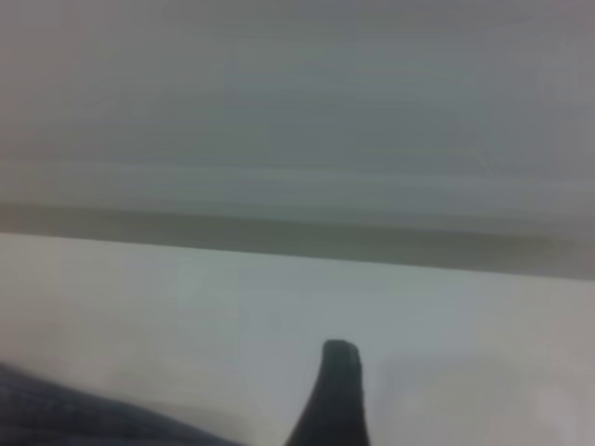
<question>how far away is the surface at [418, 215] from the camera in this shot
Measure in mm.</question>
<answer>Roughly 599 millimeters from the viewpoint.</answer>
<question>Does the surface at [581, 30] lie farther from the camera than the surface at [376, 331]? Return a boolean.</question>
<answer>false</answer>
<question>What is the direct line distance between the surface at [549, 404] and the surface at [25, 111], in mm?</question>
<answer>Around 513 millimeters.</answer>
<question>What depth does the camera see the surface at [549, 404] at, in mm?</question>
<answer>Close to 481 millimeters.</answer>
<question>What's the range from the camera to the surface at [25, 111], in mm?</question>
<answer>It's 495 millimeters away.</answer>
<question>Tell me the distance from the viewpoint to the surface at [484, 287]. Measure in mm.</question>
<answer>I'd say 524 millimeters.</answer>
